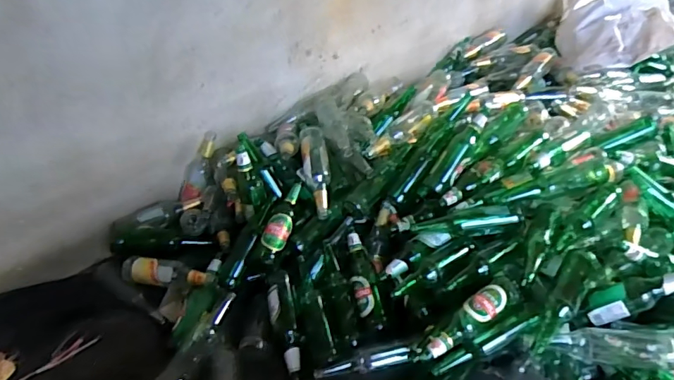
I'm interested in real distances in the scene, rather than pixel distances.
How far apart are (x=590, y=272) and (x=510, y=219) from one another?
19.3 centimetres

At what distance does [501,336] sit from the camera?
3.287 feet

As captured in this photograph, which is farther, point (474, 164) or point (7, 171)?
point (474, 164)

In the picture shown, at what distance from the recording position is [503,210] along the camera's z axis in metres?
1.115

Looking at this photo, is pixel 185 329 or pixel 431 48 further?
pixel 431 48

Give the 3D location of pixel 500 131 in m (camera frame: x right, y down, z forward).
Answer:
(0.453, -0.162, 1.336)

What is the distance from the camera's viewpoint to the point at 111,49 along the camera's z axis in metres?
1.127

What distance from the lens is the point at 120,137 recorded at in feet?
4.020

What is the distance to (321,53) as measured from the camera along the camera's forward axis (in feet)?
4.763

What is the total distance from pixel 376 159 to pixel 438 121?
0.684 ft

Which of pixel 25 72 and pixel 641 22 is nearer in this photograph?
pixel 25 72

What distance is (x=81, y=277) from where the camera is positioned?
4.173 feet

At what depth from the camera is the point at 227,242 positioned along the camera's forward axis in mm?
1193

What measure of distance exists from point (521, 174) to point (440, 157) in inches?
7.77

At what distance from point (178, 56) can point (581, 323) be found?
3.673 feet

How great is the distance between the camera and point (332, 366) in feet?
3.450

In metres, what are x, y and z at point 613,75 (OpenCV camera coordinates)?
(0.935, -0.385, 1.625)

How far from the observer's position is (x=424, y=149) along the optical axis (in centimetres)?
129.7

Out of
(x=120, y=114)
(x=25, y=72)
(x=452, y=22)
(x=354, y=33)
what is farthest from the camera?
(x=452, y=22)

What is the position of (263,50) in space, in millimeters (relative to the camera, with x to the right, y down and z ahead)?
(-206, -390, 1346)

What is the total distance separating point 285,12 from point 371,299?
0.788 metres

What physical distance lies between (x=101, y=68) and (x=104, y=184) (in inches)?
12.01

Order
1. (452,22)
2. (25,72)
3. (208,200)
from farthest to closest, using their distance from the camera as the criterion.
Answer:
(452,22) > (208,200) > (25,72)
